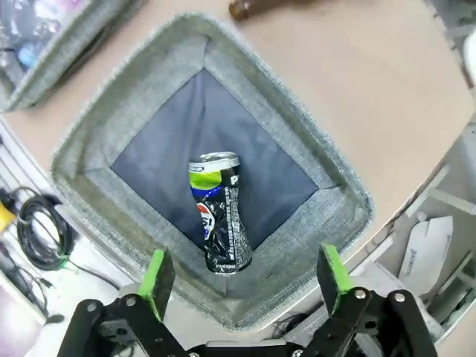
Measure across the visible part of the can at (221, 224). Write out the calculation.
Real span ≈ 13.4 cm
Endpoints: (212, 152), (228, 275)
Span in pixels = √((228 - 212)² + (275 - 152)²) = 124 px
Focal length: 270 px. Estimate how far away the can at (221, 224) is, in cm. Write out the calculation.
Depth = focal length · real span / span in pixels = 270 · 13.4 / 124 = 29.2 cm
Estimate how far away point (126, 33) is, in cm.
26.5
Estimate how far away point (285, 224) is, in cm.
33.1
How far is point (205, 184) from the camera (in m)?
0.266
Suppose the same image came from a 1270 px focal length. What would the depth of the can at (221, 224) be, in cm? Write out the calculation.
Depth = focal length · real span / span in pixels = 1270 · 13.4 / 124 = 137.2 cm
